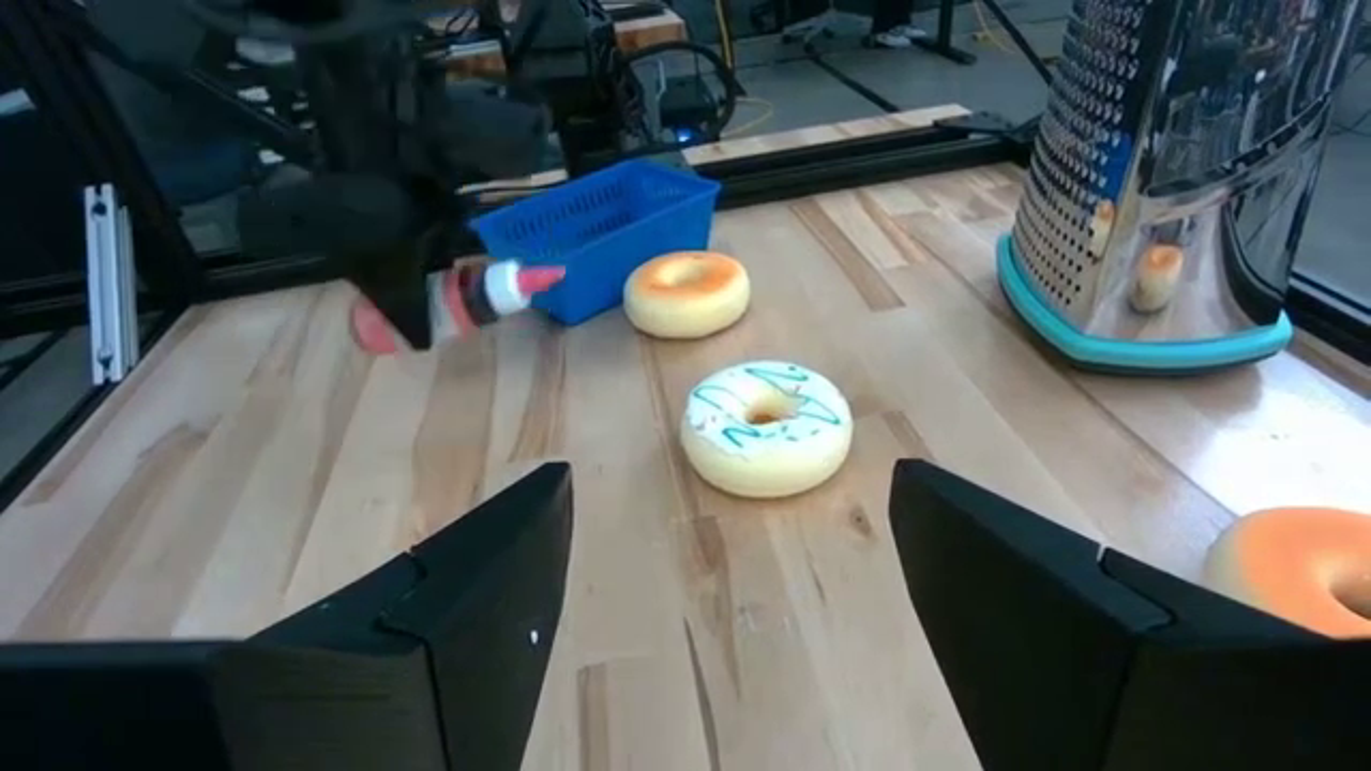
Query: Where would you grab the pink-tipped bottle @ 478,292, its left or right side, to pull it in toward the middle of the image?
Result: Right.
Query: Which side of the pink-tipped bottle @ 478,292 is the inner side, facing the white-iced donut @ 767,416, in the image, right or left?
Result: Right.
